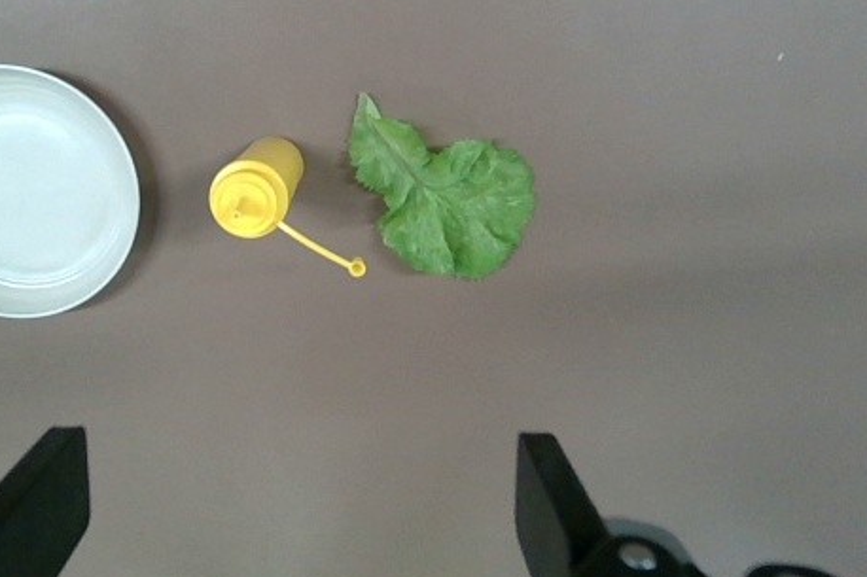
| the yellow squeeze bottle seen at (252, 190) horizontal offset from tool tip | 1.8 inches left |
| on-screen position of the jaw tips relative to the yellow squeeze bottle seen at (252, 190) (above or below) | below |
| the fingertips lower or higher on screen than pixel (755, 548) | higher |
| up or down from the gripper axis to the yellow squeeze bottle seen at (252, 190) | up |
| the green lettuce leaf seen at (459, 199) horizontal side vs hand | right |
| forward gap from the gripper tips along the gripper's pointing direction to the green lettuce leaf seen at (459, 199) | 15.8 inches |
